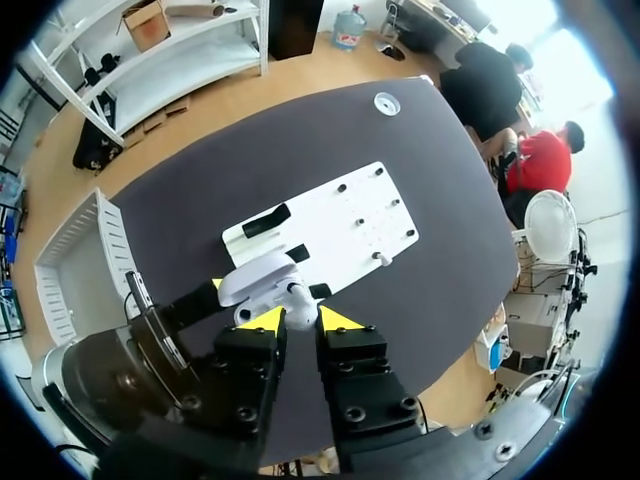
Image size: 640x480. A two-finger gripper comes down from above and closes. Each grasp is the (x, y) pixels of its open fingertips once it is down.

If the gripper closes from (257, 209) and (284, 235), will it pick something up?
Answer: Yes

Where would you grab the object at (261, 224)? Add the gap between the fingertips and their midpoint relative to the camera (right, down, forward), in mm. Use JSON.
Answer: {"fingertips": [[260, 211], [273, 237]], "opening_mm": 42, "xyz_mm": [-59, -14, 300]}

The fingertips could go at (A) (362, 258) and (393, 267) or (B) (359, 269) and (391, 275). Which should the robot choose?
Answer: A

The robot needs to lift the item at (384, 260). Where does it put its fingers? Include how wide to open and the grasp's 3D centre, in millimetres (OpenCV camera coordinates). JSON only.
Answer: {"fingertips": [[377, 241], [380, 276]], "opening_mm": 55, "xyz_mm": [113, 41, 320]}

